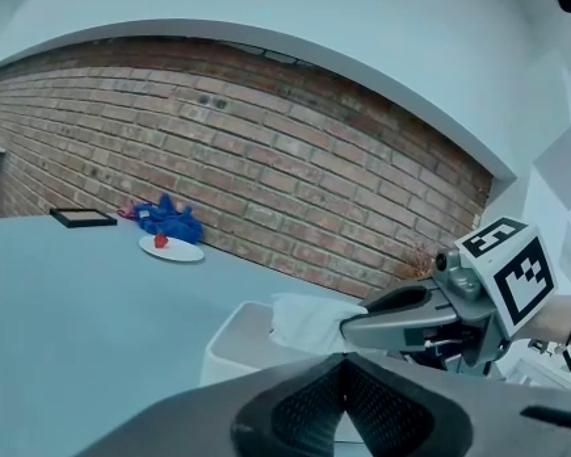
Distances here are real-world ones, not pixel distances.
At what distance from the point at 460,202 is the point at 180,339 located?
2.954 feet

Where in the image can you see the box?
(234,340)

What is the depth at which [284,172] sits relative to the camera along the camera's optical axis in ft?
2.060

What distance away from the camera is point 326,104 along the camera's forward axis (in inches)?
24.11

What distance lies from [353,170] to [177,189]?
573 millimetres

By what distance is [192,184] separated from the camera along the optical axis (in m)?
0.652

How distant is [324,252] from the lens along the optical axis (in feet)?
2.040

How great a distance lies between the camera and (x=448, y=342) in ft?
0.359

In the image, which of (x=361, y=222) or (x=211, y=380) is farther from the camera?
(x=361, y=222)

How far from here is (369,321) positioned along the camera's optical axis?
147 millimetres

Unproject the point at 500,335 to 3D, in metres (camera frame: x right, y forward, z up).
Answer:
(0.156, 0.077, -0.077)

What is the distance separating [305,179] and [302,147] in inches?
4.03

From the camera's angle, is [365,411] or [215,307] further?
[215,307]

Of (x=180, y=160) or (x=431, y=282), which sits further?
(x=180, y=160)

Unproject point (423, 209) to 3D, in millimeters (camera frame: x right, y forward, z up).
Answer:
(477, 592, 82)

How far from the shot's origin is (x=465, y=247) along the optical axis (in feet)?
0.423

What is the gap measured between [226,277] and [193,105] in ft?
1.957

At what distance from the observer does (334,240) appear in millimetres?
619

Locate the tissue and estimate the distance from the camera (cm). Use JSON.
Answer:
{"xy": [306, 315], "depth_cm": 17.7}
